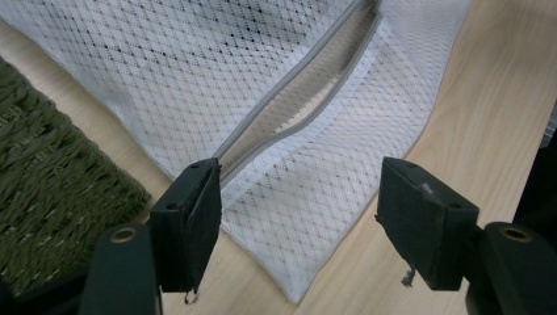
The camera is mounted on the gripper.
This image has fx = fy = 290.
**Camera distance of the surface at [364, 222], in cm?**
The depth is 17.3 cm.

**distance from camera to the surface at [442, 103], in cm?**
The camera is 22.1 cm from the surface at [442, 103].

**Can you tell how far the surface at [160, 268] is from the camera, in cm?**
7.0 cm, roughly.

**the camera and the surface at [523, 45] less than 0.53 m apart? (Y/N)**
Y

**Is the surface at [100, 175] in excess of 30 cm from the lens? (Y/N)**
N

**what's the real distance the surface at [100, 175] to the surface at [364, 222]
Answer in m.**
Close to 0.143 m.

